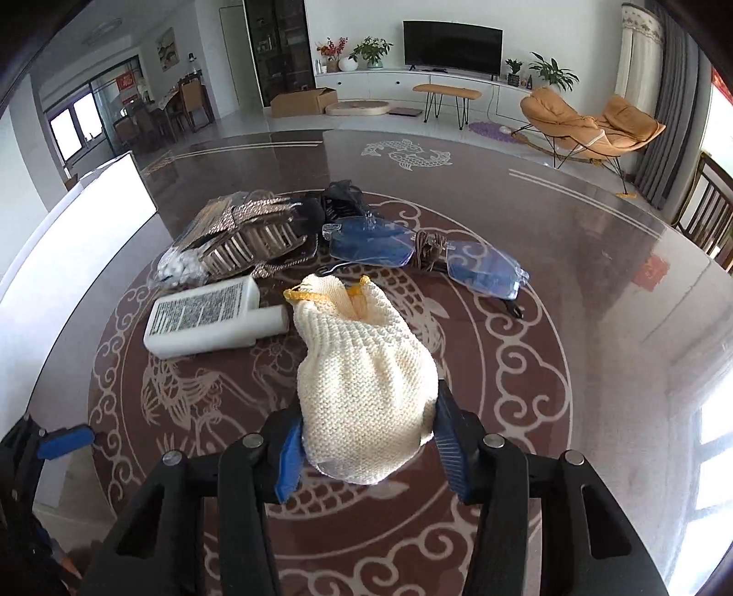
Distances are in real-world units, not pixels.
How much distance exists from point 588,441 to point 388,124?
7.386 ft

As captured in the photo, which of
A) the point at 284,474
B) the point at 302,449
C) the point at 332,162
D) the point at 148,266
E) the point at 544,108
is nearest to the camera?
the point at 284,474

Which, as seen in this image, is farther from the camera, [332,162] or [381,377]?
[332,162]

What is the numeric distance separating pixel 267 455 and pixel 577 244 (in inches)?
10.77

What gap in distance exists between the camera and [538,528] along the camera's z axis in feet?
0.291

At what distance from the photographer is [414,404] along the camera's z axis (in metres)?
0.091

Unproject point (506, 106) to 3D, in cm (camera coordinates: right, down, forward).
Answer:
(111.9, -172.9, 165.4)

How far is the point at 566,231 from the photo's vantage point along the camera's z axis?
8.30 inches

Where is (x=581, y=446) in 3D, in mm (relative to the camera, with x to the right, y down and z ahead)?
(113, 70, 109)

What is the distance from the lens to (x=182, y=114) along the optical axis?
2552mm

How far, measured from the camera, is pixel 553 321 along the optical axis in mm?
157

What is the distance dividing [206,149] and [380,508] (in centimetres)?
63.0

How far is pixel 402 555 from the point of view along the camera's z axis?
9.1 centimetres

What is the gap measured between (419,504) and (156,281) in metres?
0.267

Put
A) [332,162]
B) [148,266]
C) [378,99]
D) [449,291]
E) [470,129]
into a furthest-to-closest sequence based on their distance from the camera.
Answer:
1. [378,99]
2. [470,129]
3. [332,162]
4. [148,266]
5. [449,291]

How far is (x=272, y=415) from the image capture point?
0.085m

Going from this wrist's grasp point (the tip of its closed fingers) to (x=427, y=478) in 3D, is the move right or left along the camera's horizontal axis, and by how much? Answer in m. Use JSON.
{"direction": "right", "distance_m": 0.025}

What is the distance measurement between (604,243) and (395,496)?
0.284 metres

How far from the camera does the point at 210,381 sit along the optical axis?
14.7cm

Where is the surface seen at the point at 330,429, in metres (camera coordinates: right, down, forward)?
(-0.013, 0.036, 0.084)

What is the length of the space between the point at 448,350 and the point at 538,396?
0.058 m

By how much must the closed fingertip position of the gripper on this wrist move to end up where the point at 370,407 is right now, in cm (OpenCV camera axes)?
(-0.1, -0.7, -4.2)

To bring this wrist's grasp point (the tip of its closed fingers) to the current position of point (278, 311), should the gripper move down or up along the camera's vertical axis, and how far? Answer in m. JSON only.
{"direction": "up", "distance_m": 0.039}

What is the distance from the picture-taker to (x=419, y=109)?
1981 mm

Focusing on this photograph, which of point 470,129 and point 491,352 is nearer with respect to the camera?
point 491,352

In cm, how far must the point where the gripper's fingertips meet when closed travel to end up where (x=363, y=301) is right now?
4.3

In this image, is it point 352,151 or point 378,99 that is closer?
point 352,151
